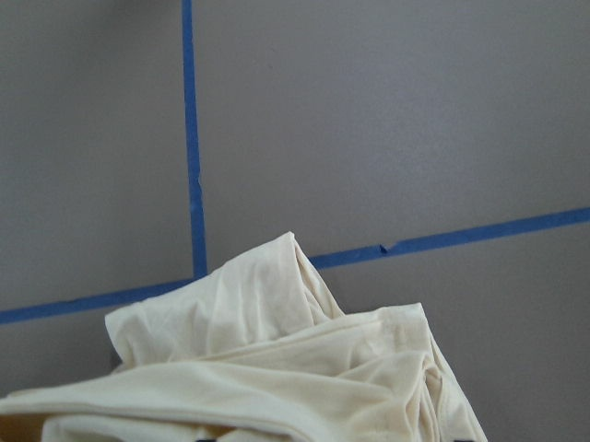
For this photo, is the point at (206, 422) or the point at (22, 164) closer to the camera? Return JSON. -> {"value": "point at (206, 422)"}
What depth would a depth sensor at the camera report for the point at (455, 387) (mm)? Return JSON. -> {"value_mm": 242}
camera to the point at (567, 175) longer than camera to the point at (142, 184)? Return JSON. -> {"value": false}
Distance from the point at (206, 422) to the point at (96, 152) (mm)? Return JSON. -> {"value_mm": 244}
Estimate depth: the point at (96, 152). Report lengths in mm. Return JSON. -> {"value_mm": 359}
